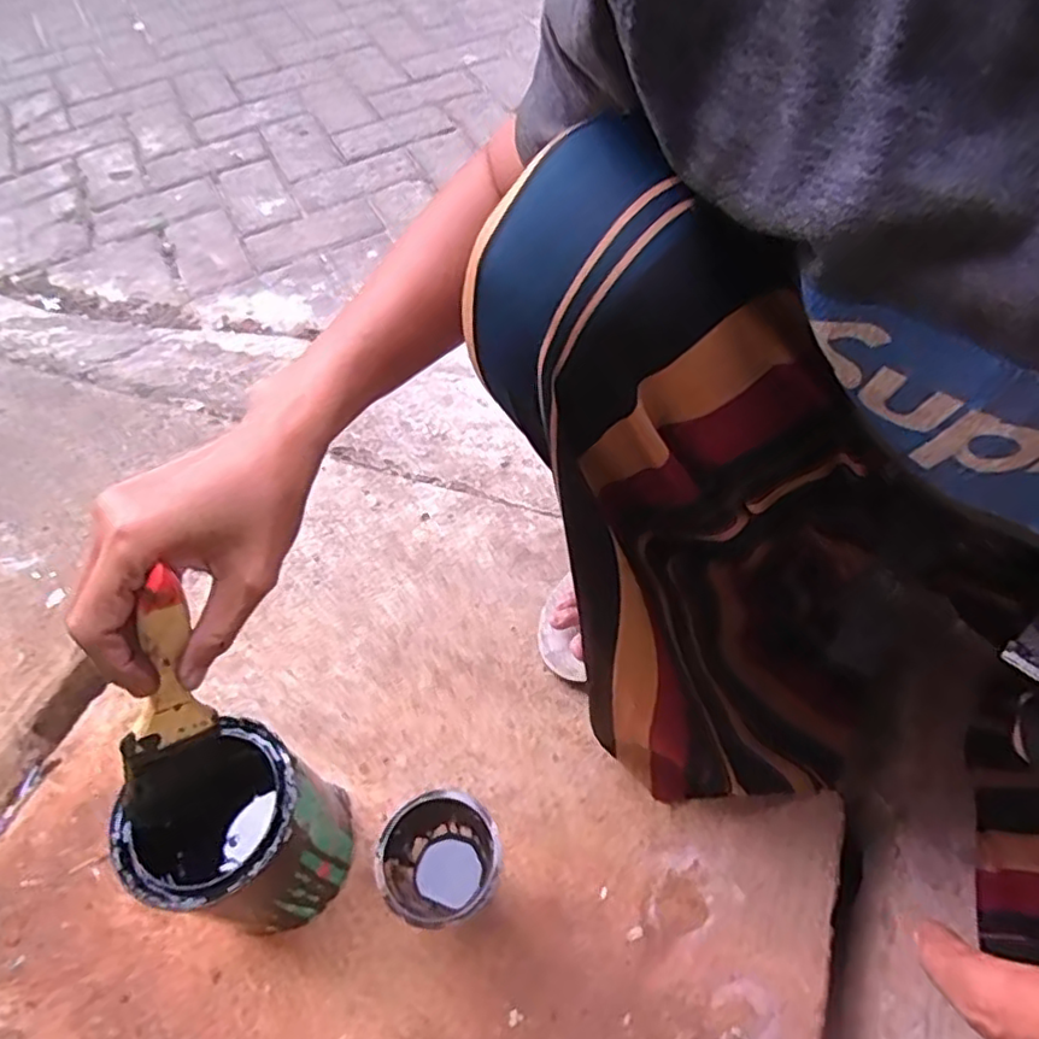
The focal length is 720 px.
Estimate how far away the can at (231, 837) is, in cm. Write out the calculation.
Edge pixels: (108, 824), (353, 824)
Physical size across the line of sight ≈ 15.6 cm
Apparent size = 353 − 108 = 245 px
Distance from the camera = focal length × physical size / apparent size = 720 × 15.6 / 245 = 45.8 cm
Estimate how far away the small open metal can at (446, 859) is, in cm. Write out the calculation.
Edge pixels: (438, 790), (438, 928)
Physical size across the line of sight ≈ 8.7 cm
Apparent size = 928 − 790 = 138 px
Distance from the camera = focal length × physical size / apparent size = 720 × 8.7 / 138 = 45.4 cm
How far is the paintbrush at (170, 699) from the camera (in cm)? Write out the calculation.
Edge pixels: (155, 565), (133, 775)
Physical size across the line of sight ≈ 9.5 cm
Apparent size = √((155 − 133)² + (775 − 565)²) = 211 px
Distance from the camera = focal length × physical size / apparent size = 720 × 9.5 / 211 = 32.4 cm
